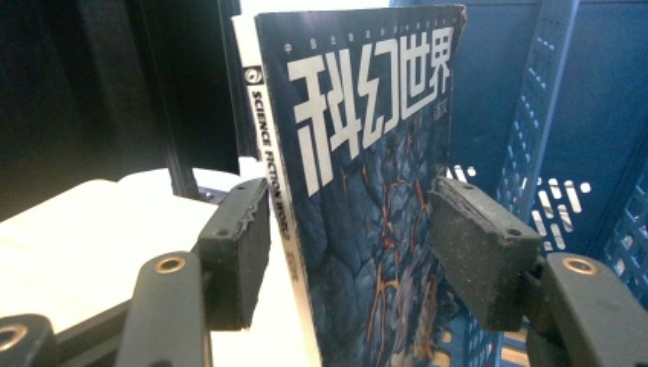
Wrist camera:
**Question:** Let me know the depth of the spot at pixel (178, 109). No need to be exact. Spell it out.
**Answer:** One thousand four hundred twenty-four millimetres.

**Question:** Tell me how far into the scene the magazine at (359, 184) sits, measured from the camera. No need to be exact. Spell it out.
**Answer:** One hundred forty-one millimetres.

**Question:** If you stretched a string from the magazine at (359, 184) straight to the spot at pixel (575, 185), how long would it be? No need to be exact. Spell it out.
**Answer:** Two hundred eleven millimetres.

